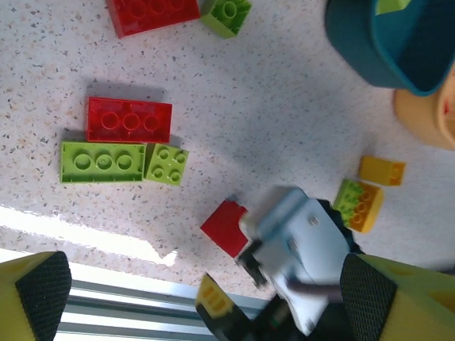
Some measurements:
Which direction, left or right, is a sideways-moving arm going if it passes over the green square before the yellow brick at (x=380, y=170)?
right
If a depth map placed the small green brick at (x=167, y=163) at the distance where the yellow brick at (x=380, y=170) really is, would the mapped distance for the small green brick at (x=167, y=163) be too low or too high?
too high
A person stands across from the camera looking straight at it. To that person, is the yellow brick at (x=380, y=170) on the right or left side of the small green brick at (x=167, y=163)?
left
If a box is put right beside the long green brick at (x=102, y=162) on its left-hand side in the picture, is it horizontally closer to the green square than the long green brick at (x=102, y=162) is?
no
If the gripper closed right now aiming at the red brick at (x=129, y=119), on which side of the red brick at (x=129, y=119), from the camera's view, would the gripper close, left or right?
right
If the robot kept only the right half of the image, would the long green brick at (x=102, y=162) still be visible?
no
